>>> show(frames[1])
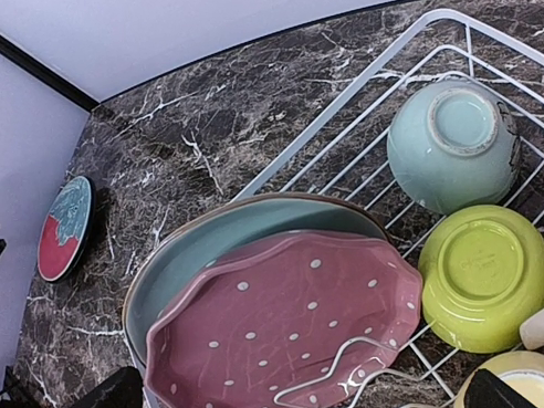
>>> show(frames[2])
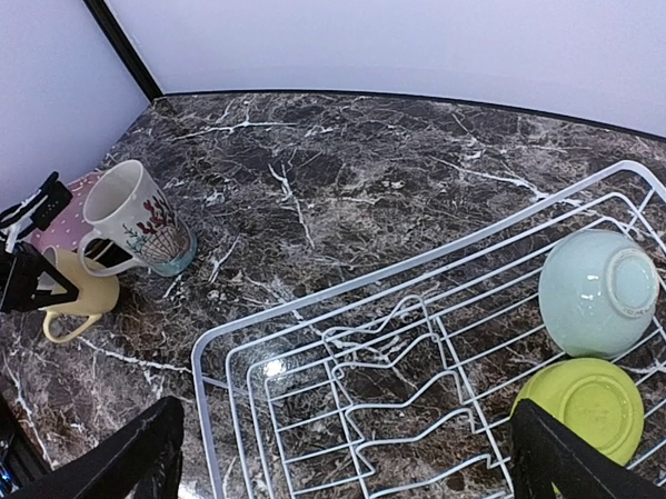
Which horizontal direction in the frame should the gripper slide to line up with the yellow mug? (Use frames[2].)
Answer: Left.
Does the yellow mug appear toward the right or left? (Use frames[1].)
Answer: Right.
